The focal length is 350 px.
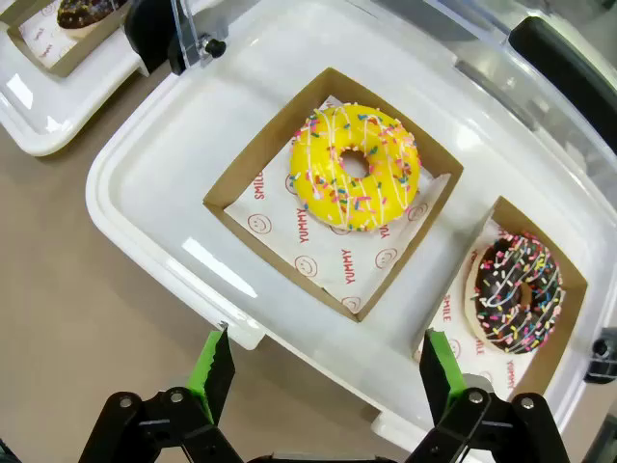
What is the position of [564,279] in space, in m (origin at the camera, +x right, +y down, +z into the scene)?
(0.228, 0.036, 0.254)

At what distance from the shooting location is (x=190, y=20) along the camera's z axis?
0.194m

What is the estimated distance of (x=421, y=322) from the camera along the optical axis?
244 mm

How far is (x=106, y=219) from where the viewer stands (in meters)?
0.216

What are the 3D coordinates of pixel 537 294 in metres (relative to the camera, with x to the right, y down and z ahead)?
(0.178, 0.043, 0.231)

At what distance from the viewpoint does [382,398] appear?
0.231 meters

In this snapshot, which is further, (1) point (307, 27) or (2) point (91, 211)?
(1) point (307, 27)

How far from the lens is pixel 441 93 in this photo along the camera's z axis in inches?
11.10

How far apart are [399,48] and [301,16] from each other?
0.096m

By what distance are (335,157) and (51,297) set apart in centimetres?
25.0

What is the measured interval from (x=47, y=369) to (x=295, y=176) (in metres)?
0.257

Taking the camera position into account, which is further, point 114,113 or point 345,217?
point 114,113

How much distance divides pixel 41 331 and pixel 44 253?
0.065 m

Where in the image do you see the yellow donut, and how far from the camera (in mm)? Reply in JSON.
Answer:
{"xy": [356, 167], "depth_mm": 254}

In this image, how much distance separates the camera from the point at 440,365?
109 mm

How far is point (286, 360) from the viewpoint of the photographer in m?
0.241

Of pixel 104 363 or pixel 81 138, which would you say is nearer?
pixel 104 363

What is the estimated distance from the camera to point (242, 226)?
244mm
